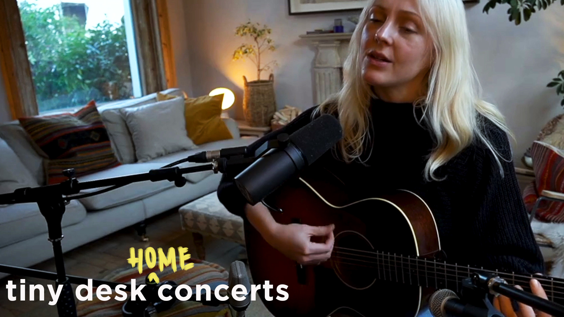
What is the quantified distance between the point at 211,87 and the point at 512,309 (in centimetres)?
447

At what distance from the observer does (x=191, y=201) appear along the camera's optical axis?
3.41 m

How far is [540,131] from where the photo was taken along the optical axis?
9.89 ft

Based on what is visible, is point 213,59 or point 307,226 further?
point 213,59

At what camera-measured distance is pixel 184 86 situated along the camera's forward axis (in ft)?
16.3

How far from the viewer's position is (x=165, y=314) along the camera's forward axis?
4.54ft

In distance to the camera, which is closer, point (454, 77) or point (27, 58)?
point (454, 77)

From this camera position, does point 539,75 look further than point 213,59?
No

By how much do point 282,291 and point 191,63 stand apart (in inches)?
163

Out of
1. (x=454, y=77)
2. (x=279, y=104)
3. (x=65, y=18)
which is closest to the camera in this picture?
(x=454, y=77)

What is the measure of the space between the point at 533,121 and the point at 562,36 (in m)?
0.61

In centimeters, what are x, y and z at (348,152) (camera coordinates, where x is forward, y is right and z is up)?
(122, 18, 2)

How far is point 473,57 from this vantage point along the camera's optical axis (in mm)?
3434

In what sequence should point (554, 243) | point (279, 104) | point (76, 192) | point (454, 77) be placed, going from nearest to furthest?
point (76, 192) < point (454, 77) < point (554, 243) < point (279, 104)

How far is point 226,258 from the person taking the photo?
2730 millimetres

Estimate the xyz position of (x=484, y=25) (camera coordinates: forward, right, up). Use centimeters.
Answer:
(338, 151, 99)

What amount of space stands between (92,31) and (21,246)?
7.40 ft

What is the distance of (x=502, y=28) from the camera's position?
331 centimetres

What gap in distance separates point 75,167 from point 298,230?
2.27 metres

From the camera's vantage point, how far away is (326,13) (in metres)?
4.03

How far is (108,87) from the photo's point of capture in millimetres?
4227

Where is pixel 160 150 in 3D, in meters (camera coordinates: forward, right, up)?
(3.44, -0.92, 0.06)

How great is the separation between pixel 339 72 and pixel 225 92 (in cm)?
115
